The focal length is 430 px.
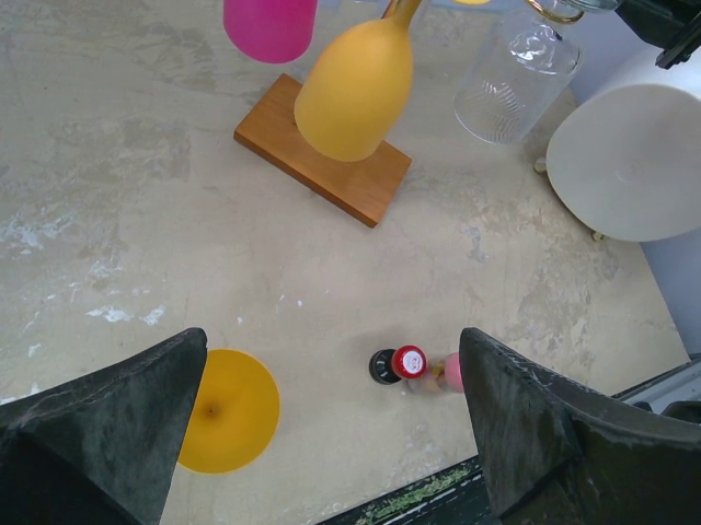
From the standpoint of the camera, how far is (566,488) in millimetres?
76

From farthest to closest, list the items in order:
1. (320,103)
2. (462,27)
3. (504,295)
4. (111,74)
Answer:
(462,27) → (504,295) → (111,74) → (320,103)

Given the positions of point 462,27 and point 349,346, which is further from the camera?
point 462,27

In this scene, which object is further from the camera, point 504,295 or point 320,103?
point 504,295

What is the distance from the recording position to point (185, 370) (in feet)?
0.42

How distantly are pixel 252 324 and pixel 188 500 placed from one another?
181 mm

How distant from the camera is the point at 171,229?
47.6 cm

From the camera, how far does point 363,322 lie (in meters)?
0.52

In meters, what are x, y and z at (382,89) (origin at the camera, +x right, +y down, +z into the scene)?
(0.019, -0.125, 0.299)

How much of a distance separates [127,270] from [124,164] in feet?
0.41

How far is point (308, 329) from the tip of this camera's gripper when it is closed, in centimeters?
35.4

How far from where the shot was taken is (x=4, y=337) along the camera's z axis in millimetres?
394

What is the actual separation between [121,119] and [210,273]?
0.21m

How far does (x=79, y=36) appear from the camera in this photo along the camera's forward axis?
0.51 m

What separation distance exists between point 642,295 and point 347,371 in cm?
53.8

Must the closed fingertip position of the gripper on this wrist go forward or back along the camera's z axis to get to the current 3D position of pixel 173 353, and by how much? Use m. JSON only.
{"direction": "back", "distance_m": 0.028}

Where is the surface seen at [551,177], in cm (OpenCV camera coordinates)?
(31.1, -14.1, 67.5)

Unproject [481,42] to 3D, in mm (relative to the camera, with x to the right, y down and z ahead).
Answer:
(227, -406, 764)

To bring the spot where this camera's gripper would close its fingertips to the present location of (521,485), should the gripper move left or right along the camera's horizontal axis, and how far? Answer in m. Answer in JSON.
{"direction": "right", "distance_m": 0.045}

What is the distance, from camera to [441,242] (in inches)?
23.53

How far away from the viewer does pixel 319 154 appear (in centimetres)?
54.8

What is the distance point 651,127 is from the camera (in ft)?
1.74

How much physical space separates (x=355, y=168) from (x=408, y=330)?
22.1 centimetres

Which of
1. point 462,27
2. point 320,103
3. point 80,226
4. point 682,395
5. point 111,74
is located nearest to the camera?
point 320,103

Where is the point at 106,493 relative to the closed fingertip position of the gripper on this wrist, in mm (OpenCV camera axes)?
(-44, 23, -61)

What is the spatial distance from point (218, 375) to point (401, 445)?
251 millimetres

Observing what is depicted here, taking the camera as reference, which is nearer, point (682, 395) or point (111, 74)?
point (111, 74)
